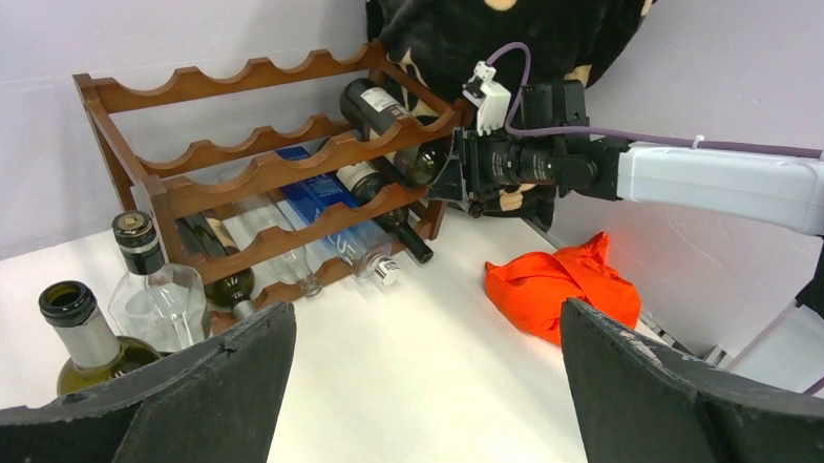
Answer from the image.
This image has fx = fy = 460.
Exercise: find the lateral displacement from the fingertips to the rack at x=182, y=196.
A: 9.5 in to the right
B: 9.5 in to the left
B
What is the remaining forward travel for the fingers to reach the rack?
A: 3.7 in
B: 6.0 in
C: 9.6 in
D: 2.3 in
C
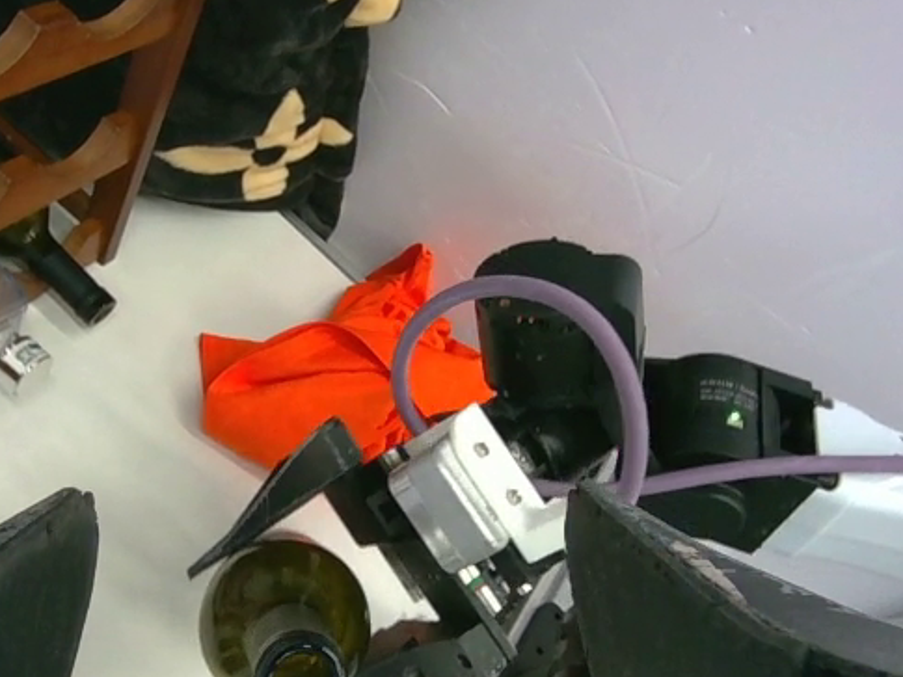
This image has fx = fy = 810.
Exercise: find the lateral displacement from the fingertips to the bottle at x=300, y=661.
0.4 in to the left
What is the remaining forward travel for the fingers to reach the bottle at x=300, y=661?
0.5 in
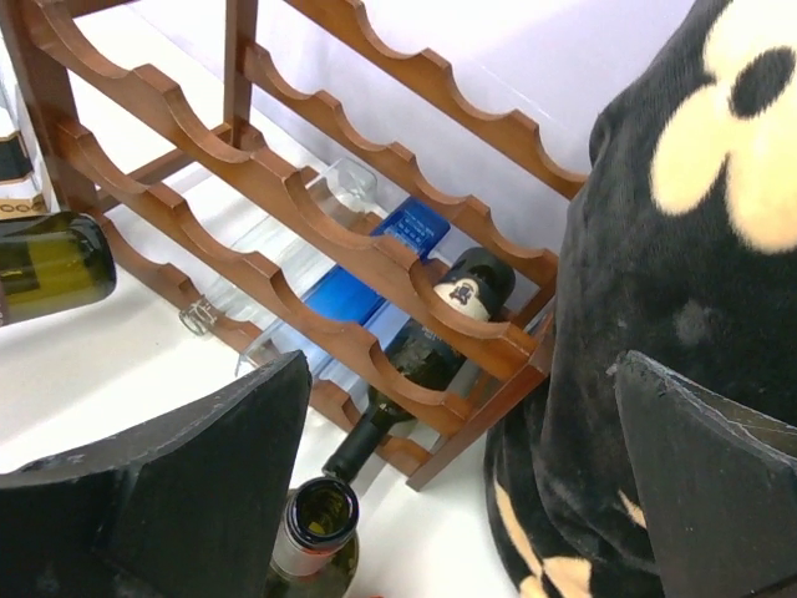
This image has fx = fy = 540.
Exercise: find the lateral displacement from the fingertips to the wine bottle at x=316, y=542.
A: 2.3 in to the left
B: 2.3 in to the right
A
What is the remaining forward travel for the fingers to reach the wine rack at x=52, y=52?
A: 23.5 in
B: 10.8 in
B
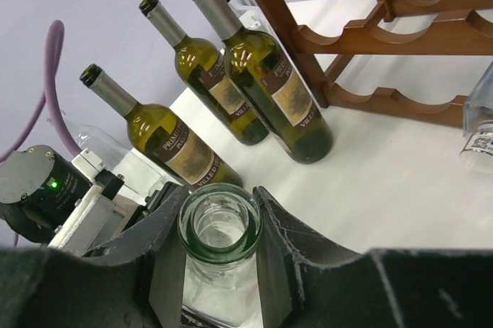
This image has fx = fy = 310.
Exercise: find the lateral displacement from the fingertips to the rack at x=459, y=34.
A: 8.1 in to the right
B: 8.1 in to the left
A
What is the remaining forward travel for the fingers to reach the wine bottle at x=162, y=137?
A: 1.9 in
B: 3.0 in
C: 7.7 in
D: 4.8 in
C
